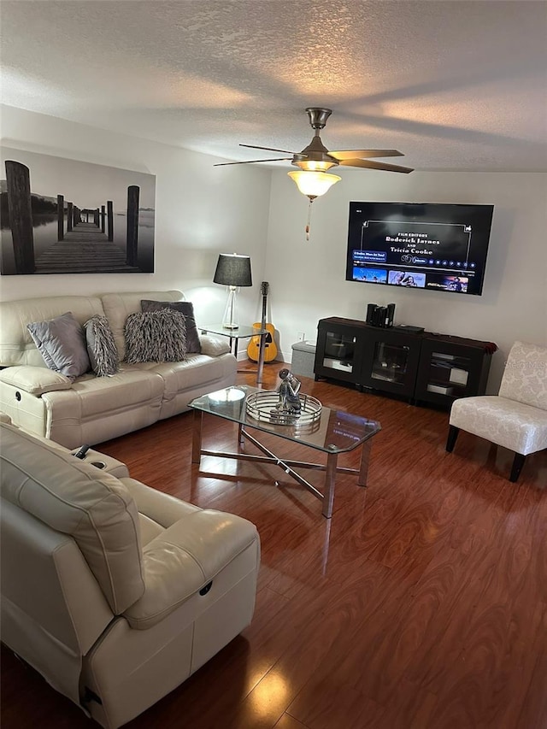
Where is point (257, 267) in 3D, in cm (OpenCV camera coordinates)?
(-20, -120, 646)

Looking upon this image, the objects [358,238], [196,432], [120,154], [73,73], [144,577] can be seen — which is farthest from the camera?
[358,238]

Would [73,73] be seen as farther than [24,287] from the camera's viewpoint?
No

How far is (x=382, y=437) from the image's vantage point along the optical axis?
4.37m

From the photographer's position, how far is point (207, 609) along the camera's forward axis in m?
1.83

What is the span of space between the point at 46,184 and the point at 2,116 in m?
0.51

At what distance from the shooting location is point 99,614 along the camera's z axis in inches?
58.6

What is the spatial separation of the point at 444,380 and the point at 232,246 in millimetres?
2760

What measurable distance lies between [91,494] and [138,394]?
249 centimetres

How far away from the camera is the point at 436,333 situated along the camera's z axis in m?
5.35

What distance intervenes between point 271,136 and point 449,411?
3056mm

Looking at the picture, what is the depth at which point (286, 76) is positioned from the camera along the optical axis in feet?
7.58

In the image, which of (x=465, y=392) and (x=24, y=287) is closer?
(x=24, y=287)

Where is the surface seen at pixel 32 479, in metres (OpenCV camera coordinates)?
(-0.68, 0.32, 1.46)

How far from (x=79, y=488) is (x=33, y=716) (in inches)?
35.9

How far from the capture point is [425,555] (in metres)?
2.77

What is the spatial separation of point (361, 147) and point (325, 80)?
172 centimetres

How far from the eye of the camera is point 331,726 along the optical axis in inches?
69.3

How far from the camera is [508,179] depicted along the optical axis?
189 inches

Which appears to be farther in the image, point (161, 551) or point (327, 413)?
point (327, 413)

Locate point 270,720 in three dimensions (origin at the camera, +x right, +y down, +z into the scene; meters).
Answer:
(-0.01, 1.20, 1.76)

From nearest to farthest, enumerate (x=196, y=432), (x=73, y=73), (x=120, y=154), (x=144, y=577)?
(x=144, y=577) < (x=73, y=73) < (x=196, y=432) < (x=120, y=154)

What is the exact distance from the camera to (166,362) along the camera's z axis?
170 inches
